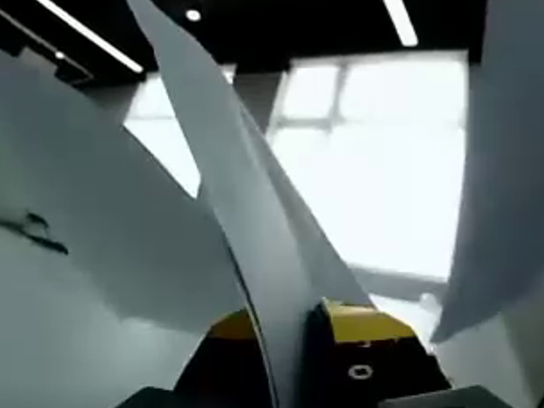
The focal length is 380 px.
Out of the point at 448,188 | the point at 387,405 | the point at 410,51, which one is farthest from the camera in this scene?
the point at 410,51

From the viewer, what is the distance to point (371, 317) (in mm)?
118

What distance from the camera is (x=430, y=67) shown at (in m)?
2.699

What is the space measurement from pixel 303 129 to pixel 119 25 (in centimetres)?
249.1

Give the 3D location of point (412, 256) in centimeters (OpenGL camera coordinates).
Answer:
(91.5, -37.6, -237.8)

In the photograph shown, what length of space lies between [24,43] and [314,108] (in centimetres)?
457.6

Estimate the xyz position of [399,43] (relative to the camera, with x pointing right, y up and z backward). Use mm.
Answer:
(1099, 1344, -2891)

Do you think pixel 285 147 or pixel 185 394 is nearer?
pixel 185 394

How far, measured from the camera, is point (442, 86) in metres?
2.592

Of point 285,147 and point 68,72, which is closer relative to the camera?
point 285,147

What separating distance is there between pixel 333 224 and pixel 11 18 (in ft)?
16.160

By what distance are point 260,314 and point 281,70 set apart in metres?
3.635

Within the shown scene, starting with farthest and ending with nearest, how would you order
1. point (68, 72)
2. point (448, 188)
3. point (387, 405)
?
point (68, 72) → point (448, 188) → point (387, 405)

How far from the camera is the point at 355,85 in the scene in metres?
3.021

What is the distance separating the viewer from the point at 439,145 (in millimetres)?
2473

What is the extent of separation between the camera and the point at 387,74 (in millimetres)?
2889

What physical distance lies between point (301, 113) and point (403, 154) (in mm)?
1031

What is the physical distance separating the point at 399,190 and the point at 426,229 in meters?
0.350

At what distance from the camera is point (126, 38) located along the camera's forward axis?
3.949 m

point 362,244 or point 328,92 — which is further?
point 328,92

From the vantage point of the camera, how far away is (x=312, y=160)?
9.879ft

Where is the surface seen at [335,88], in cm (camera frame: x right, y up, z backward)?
(54.6, 98.3, -310.5)

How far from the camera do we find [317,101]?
316.9 centimetres
